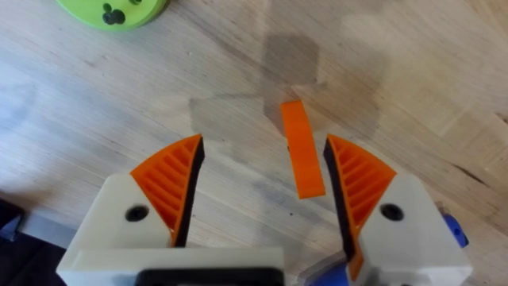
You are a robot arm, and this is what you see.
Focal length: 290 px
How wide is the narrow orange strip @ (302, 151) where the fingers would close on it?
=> Approximately 2.0 centimetres.
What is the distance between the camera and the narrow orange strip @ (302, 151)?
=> Approximately 21.8 centimetres.
